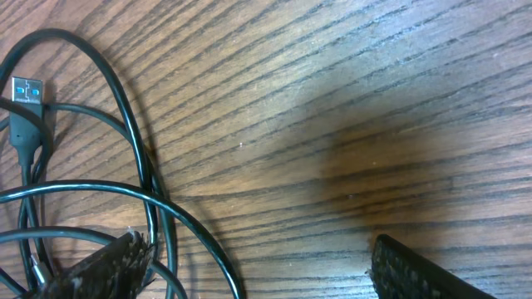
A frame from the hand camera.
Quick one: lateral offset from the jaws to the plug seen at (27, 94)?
5.3 inches left.
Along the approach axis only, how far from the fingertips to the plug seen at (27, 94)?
3.0 inches.
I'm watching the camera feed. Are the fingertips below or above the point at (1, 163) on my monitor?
Below.
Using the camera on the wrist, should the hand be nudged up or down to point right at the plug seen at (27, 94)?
Up.
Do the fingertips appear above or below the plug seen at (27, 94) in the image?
Below.
